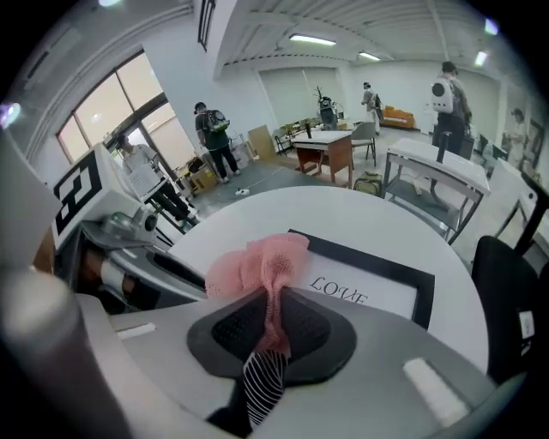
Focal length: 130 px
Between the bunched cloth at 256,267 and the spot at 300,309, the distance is 5.7 cm.
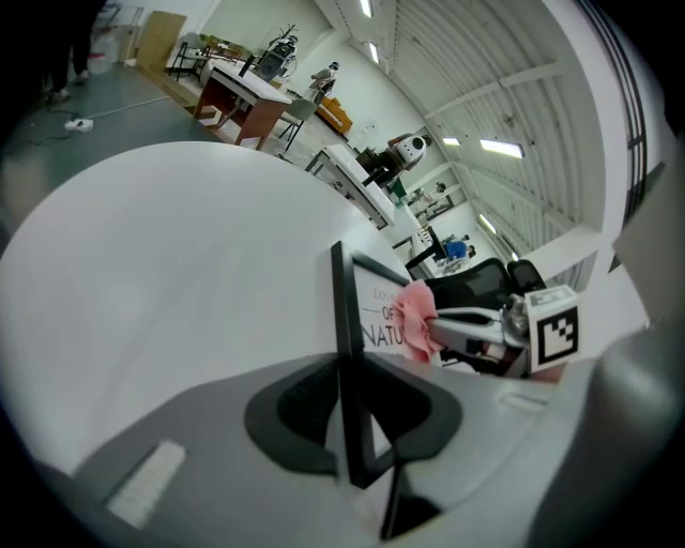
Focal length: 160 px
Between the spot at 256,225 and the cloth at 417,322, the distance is 20.8 cm.
